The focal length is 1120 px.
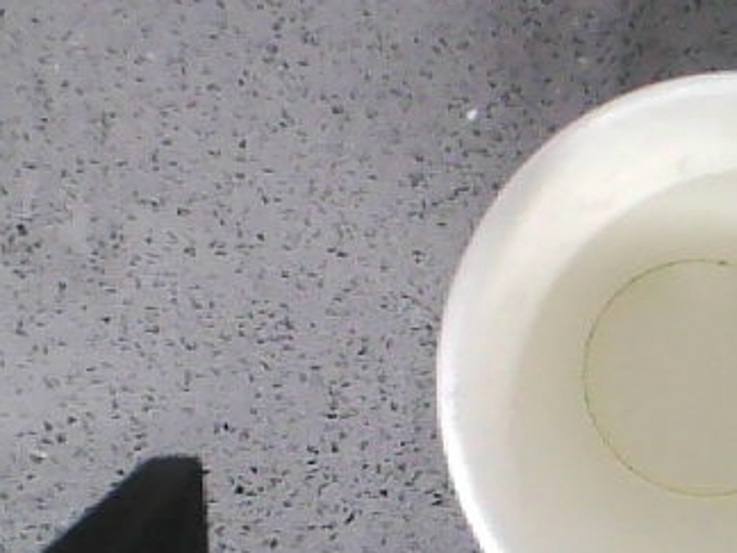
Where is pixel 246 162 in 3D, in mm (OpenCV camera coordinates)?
(-33, -31, 310)

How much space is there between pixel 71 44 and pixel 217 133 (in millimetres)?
51

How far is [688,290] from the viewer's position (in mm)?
277

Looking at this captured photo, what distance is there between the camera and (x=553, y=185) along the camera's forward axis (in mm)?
177

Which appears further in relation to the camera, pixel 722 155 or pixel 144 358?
pixel 144 358

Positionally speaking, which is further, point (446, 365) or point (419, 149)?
point (419, 149)

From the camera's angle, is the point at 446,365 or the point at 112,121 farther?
the point at 112,121

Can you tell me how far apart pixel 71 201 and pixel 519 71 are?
0.129 meters

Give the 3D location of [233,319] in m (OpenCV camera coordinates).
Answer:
(-0.036, 0.012, 0.306)

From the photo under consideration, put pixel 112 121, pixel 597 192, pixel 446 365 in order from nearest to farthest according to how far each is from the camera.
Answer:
pixel 446 365, pixel 597 192, pixel 112 121

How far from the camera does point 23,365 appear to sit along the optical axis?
12.54 inches

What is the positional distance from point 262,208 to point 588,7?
0.339 feet

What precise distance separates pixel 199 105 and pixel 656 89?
0.572ft

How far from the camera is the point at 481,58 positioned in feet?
0.979

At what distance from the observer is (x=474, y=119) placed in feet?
0.975

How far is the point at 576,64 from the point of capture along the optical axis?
11.50 inches

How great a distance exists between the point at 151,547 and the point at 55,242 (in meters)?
0.233

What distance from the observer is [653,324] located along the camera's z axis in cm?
27.9

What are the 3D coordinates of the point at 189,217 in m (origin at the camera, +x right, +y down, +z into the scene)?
(-0.049, -0.016, 0.312)

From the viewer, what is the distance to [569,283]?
215mm

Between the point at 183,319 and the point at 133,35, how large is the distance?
0.082 m

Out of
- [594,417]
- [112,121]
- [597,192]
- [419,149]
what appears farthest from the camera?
[112,121]

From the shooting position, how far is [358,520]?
0.293m
